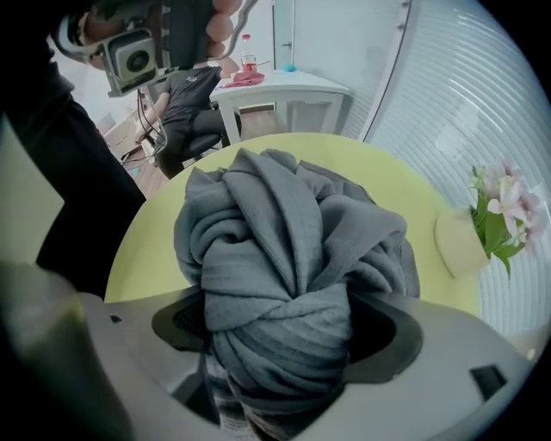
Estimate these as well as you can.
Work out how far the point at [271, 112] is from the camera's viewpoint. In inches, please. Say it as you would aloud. Sixty-one inches
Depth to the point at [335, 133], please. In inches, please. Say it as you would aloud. Twenty-four inches
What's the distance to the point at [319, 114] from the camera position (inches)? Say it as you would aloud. Twenty-two inches
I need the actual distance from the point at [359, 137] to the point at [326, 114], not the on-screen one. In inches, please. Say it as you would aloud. Eight inches
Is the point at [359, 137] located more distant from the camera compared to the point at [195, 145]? No
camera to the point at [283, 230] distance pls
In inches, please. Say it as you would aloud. Four inches
